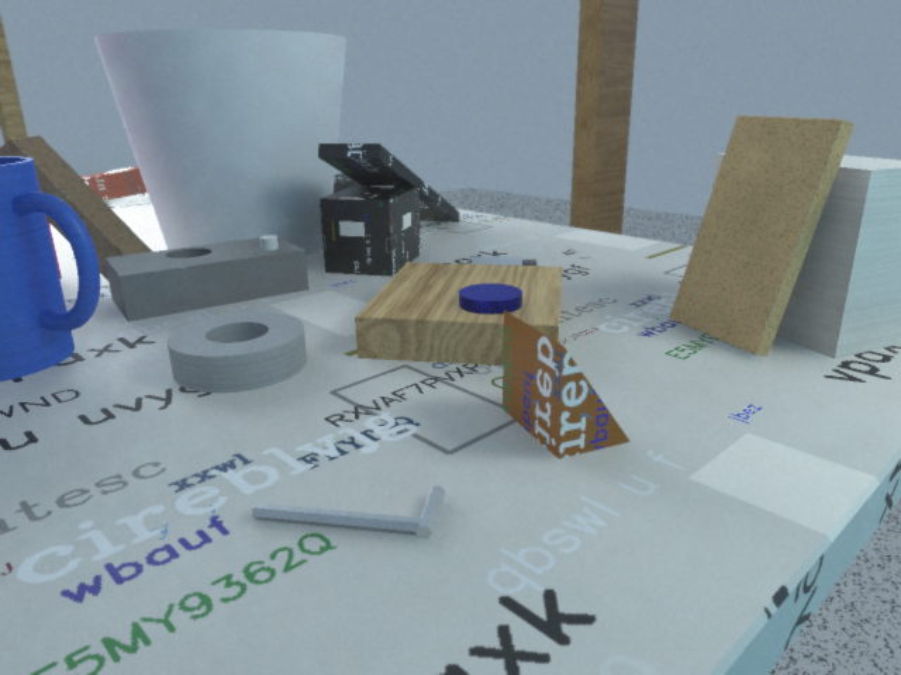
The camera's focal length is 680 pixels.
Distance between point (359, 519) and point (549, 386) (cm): 9
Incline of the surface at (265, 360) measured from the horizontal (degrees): 90
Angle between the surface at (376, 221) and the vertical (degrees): 0
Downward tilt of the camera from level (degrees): 20
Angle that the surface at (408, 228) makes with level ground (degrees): 90
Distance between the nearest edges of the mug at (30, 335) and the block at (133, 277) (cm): 4
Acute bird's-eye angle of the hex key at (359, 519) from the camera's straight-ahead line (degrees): 80
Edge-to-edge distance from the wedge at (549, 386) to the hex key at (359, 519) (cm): 5
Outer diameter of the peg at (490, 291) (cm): 3
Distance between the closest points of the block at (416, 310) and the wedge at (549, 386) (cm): 3
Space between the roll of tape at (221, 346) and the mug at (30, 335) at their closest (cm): 4
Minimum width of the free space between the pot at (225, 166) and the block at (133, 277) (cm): 3
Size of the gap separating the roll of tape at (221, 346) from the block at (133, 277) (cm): 8
